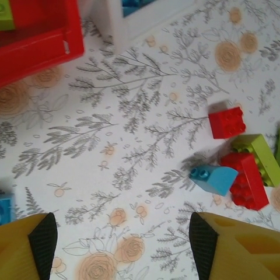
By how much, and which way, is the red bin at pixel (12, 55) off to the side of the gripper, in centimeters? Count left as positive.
+8.2
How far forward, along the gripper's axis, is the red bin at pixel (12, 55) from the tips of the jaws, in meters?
0.110
